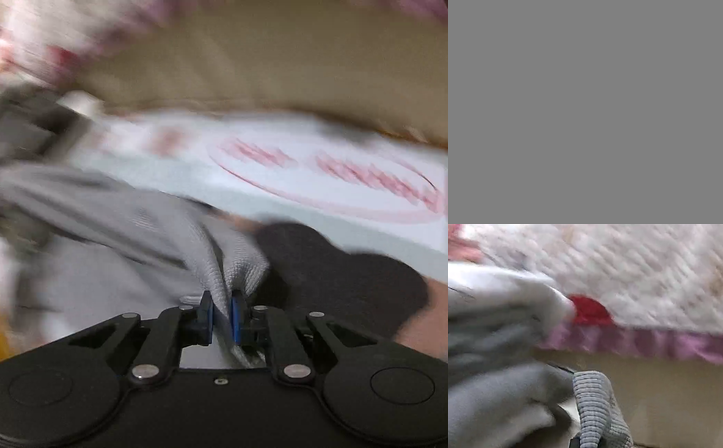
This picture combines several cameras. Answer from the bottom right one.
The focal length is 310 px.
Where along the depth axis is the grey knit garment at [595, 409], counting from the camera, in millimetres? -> 125 millimetres.
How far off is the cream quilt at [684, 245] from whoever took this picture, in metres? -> 0.412 metres.
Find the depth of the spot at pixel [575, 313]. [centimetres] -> 51.1 centimetres.
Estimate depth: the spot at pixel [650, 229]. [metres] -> 0.435 metres.
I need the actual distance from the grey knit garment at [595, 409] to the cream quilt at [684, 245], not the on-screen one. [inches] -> 14.1 inches.
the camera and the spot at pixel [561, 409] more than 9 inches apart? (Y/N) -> Y.
